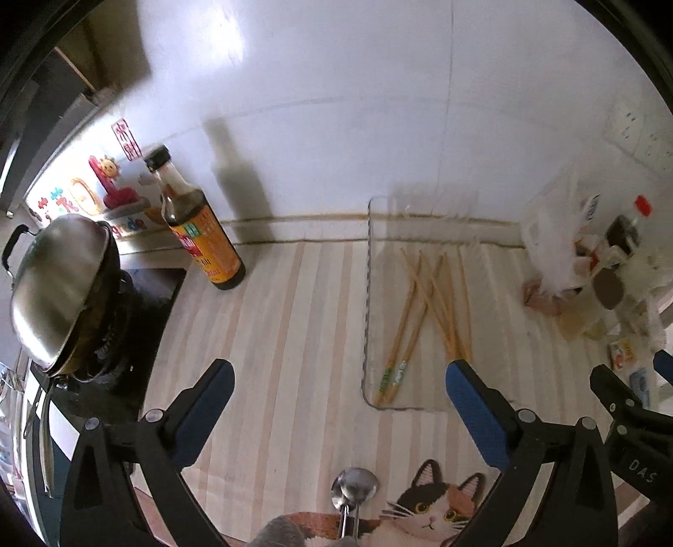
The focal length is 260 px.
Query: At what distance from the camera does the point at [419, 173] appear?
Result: Maybe 0.302 m.
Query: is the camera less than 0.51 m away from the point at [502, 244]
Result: Yes.
